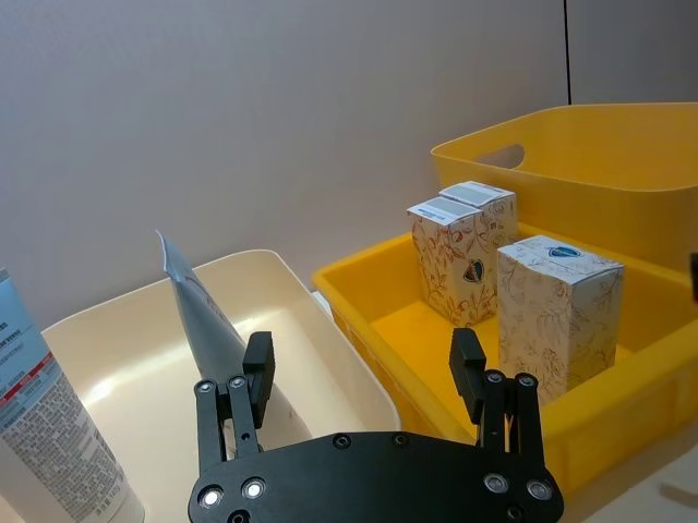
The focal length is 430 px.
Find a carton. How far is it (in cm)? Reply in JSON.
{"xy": [558, 299], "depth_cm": 22.3}
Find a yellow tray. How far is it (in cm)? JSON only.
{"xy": [644, 398], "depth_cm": 19.2}
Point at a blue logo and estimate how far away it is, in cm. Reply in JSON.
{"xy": [556, 251], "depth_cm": 24.6}
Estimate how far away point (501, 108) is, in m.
0.533
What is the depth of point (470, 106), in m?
0.517
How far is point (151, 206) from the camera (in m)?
0.428
